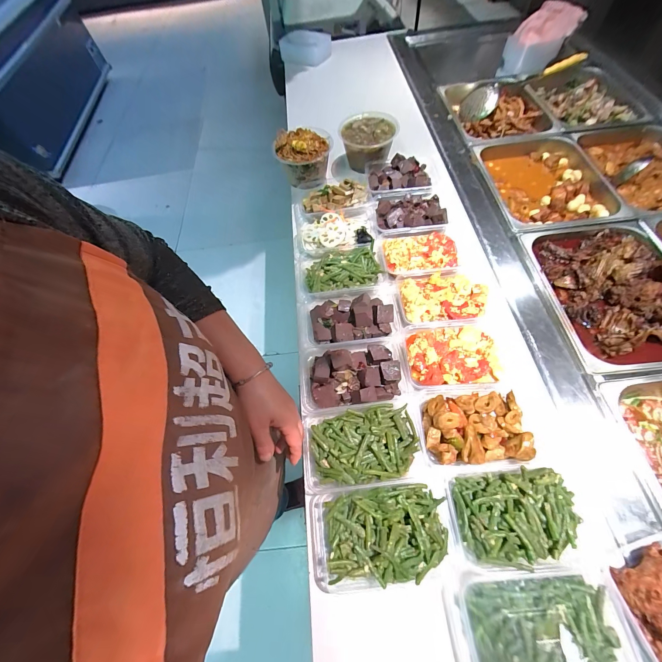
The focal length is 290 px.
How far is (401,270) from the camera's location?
55.6 cm

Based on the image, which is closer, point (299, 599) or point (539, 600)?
point (539, 600)

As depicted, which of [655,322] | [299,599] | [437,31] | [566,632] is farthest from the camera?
[437,31]

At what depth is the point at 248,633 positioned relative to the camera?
954mm

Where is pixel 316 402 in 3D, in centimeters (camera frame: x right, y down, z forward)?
(-2.4, 11.4, 46.5)

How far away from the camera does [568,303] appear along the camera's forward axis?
0.558 metres

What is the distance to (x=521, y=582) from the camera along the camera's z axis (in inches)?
13.36

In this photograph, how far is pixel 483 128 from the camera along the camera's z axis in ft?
2.809

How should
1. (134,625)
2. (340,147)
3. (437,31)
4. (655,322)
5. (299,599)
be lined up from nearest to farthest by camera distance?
(134,625)
(655,322)
(340,147)
(299,599)
(437,31)

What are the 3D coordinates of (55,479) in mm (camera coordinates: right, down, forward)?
(-134, 72, 141)

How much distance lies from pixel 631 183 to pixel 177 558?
1098 mm

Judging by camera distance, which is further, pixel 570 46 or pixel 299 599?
pixel 570 46

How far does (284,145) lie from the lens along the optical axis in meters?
0.667

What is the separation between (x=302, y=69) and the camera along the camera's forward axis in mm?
1028

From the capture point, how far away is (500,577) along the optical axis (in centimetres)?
34.1

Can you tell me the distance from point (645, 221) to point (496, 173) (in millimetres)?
340

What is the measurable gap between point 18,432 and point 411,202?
0.690 metres

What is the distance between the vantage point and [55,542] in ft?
0.444

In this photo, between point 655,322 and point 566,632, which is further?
point 655,322

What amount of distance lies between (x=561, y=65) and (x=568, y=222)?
675 millimetres

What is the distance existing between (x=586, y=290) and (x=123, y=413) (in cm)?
73.9

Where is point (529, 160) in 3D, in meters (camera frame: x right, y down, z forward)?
(0.549, -0.469, 0.800)

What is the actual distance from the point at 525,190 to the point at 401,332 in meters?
0.593
